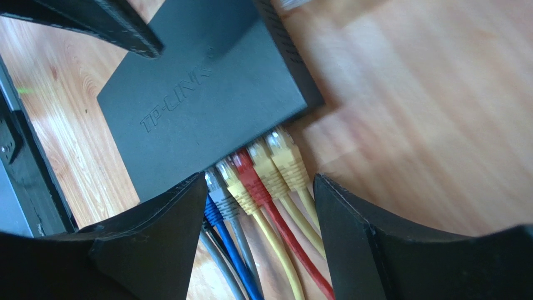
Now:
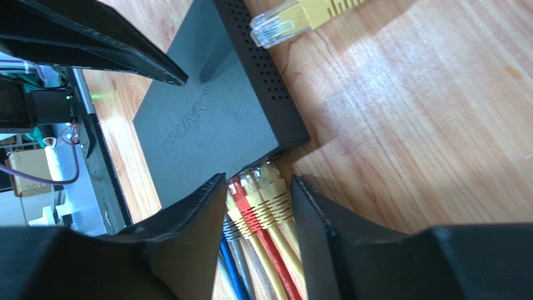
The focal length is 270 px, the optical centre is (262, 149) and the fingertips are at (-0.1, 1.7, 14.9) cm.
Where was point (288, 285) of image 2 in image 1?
[298, 255]
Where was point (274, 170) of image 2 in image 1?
[288, 137]
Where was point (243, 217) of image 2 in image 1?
[248, 191]
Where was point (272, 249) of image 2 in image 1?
[280, 221]
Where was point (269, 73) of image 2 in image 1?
[283, 36]
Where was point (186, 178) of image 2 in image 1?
[178, 153]
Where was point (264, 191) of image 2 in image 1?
[278, 158]
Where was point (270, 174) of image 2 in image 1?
[285, 140]
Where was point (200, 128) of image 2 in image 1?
[200, 96]
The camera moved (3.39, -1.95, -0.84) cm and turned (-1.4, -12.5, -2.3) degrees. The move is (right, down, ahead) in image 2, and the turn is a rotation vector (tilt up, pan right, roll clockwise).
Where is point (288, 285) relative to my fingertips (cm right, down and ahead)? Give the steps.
Match in image 1: (298, 255)
Lens distortion: small
With the camera's turn undone = (298, 255) rotated by (1.4, 12.5, 2.3) degrees = (356, 255)
Parallax in x = 356 − 288 = 68 px
Pixels from centre = 356 − 262 = 94 px
Depth = (focal length × move right − pixels from centre × move ahead) ÷ parallax = (270 × 3.39 − 94 × (-0.84)) ÷ 68 = (915.3 − (-78.96)) ÷ 68 = 994.26 ÷ 68 = 14.6 cm
Right of the camera = (x − centre x) × depth ÷ focal length = (288 − 262) × 14.6 ÷ 270 = 1.4 cm
Down from the camera = (y − centre y) × depth ÷ focal length = (285 − 149) × 14.6 ÷ 270 = 7.4 cm
Offset = (right, down, depth) − fingertips = (1.4, 7.4, 14.6) − (-0.1, 1.7, 14.9) = (1.5, 5.7, -0.3) cm
Is that point where the fingertips would close? no
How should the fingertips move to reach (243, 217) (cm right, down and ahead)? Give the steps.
Match in image 1: (248, 191)
Lens distortion: small
With the camera's turn undone = (248, 191) rotated by (1.4, 12.5, 2.3) degrees = (306, 185)
Parallax in x = 306 − 243 = 63 px
Pixels from centre = 306 − 262 = 44 px
Depth = (focal length × move right − pixels from centre × move ahead) ÷ parallax = (270 × 3.39 − 44 × (-0.84)) ÷ 63 = (915.3 − (-36.96)) ÷ 63 = 952.26 ÷ 63 = 15.1 cm
Right of the camera = (x − centre x) × depth ÷ focal length = (243 − 262) × 15.1 ÷ 270 = -1.1 cm
Down from the camera = (y − centre y) × depth ÷ focal length = (217 − 149) × 15.1 ÷ 270 = 3.8 cm
Offset = (right, down, depth) − fingertips = (-1.1, 3.8, 15.1) − (-0.1, 1.7, 14.9) = (-1.0, 2.1, 0.2) cm
Is that point where the fingertips would close? maybe
